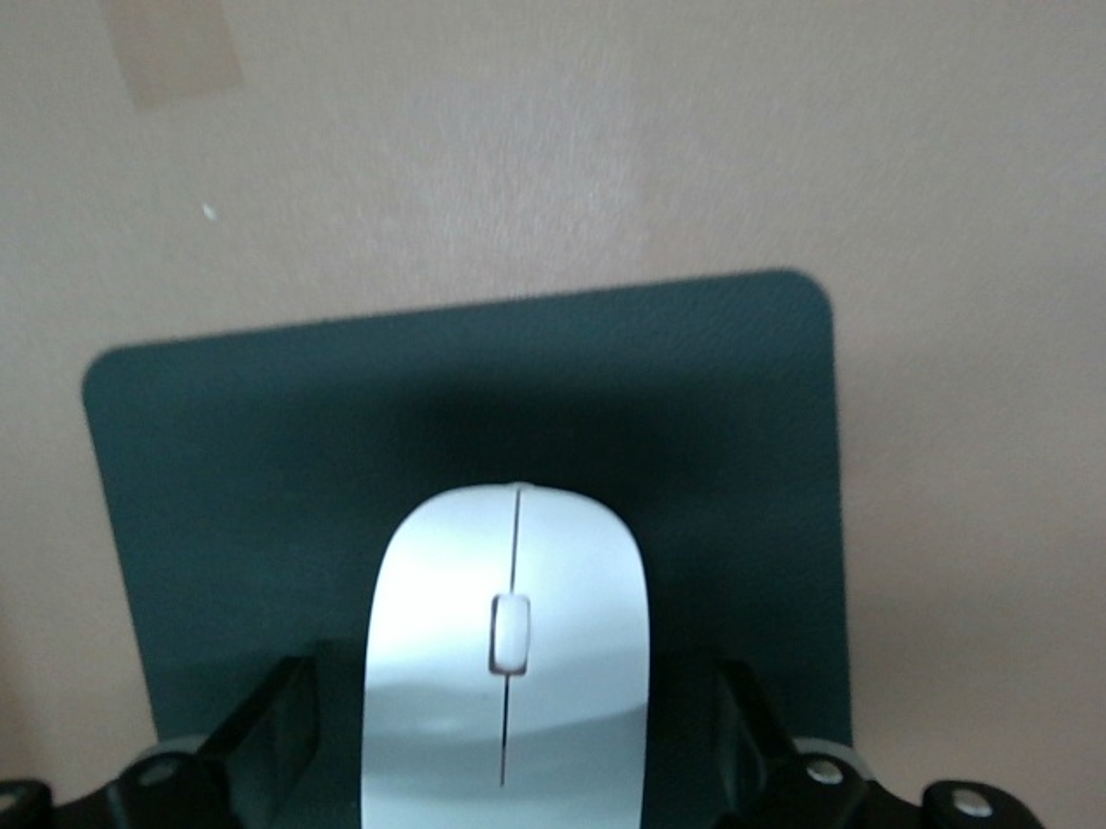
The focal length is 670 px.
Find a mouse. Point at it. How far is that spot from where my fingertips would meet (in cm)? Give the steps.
Where the fingertips would meet: pixel (516, 675), depth ~ 16.4 cm
Mouse: pixel (505, 712), depth ~ 13.3 cm
Ahead = object depth - fingertip depth = 13.3 - 16.4 = -3.1 cm
Right of the fingertips ~ 0.0 cm
Down from the fingertips ~ -0.4 cm
Straight-line distance = sqrt(ahead**2 + right**2 + down**2) = sqrt((-3.1)**2 + 0.0**2 + (-0.4)**2) = 3.1 cm
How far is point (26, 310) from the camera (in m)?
0.14
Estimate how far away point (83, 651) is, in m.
0.15
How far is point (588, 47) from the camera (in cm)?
13.7
